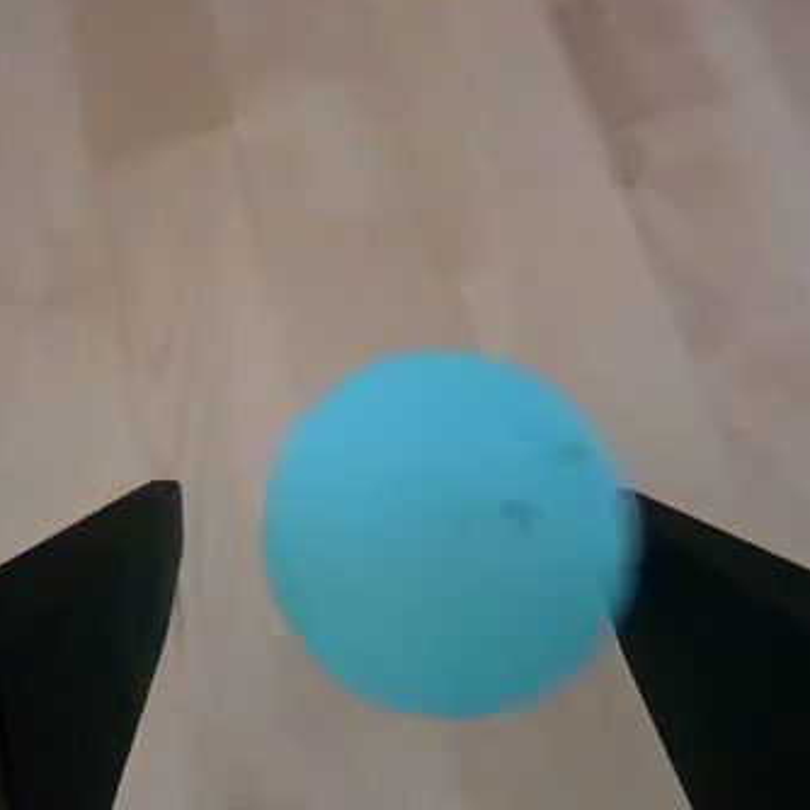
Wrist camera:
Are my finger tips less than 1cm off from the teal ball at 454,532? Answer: no
